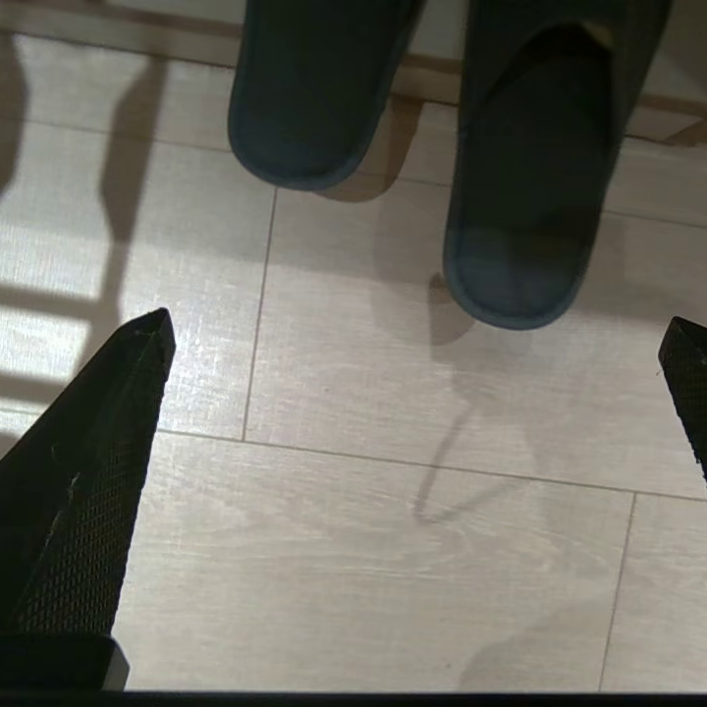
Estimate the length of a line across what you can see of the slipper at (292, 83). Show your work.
Physical size ≈ 8.0 cm
Edge pixels: (236, 74), (386, 99)
Apparent size = sqrt((386 - 236)^2 + (99 - 74)^2) = 152 px
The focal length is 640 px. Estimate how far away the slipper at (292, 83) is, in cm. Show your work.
Distance = focal length * physical size / apparent size = 640 * 8.0 / 152 = 33.7 cm
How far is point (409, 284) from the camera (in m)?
0.444
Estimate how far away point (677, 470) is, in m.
0.463
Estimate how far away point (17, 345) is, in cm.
43.3
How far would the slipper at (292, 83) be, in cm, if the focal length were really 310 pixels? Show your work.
Distance = focal length * physical size / apparent size = 310 * 8.0 / 152 = 16.3 cm
